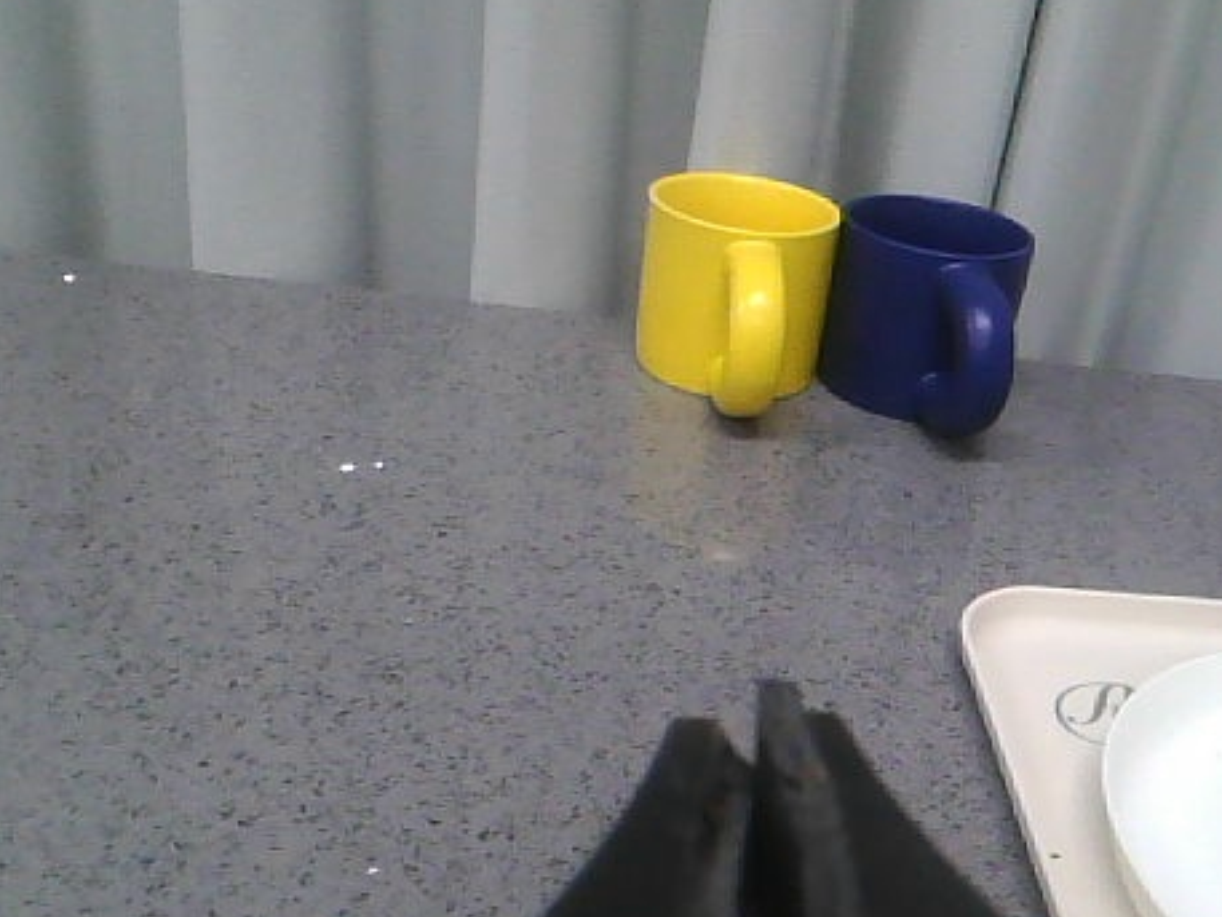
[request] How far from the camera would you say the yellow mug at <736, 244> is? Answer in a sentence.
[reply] That's 55.9 cm.
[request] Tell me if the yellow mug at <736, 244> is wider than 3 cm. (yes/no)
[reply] yes
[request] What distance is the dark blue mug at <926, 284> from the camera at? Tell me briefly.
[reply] 56.8 cm, roughly.
